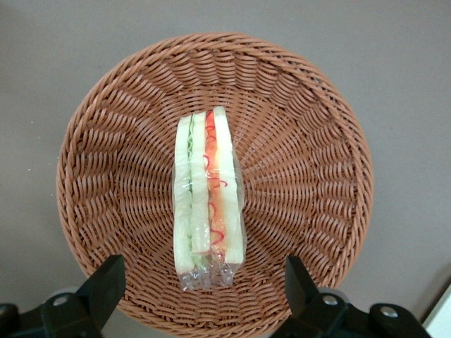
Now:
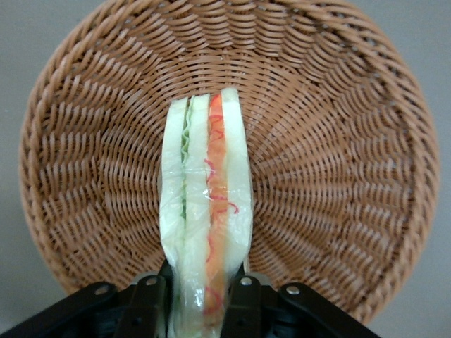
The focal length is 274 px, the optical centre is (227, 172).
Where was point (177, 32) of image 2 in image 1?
[177, 75]
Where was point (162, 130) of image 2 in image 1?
[166, 147]
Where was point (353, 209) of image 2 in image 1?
[318, 204]
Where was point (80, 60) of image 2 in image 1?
[107, 98]
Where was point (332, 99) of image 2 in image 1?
[295, 120]
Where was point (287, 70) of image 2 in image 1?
[261, 99]
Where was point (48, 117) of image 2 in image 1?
[81, 140]
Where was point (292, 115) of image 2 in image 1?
[266, 132]
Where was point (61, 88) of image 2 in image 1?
[92, 118]
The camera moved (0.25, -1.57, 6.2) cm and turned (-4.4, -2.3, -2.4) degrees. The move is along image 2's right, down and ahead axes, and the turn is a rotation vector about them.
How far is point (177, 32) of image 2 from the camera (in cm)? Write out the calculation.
In image 1: (177, 75)
Lens distortion: small
With the camera's turn undone = (177, 75) rotated by (4.4, 2.3, 2.4) degrees = (192, 49)
Shift in y = 49 - 32 = 17 px
Pixels from centre = 49 - 172 = -123 px
Depth = (focal length * move down - pixels from centre * move ahead) / shift = (274 * (-1.57) - (-123) * 6.2) / 17 = (-430.18 - (-762.6)) / 17 = 332.42 / 17 = 19.6 cm
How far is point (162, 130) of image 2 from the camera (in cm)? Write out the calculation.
In image 1: (166, 147)
Lens distortion: small
With the camera's turn undone = (166, 147) rotated by (4.4, 2.3, 2.4) degrees = (178, 124)
Shift in x = 178 - 162 = 16 px
Pixels from centre = 178 - 227 = -49 px
Depth = (focal length * move right - pixels from centre * move ahead) / shift = (274 * 0.25 - (-49) * 6.2) / 16 = (68.5 - (-303.8)) / 16 = 372.3 / 16 = 23.3 cm
